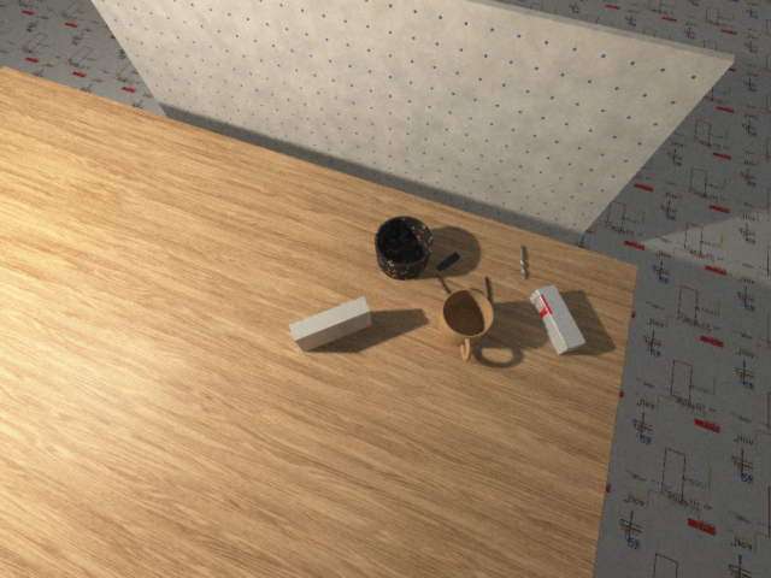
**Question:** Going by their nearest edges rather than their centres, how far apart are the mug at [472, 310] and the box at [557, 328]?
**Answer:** 10.8 cm

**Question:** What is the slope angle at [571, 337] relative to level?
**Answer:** 0°

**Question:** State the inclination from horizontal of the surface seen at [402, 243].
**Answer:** 2°

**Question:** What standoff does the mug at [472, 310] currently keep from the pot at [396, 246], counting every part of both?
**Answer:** 8.4 cm

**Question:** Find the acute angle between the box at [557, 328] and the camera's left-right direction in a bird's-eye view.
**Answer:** 72°

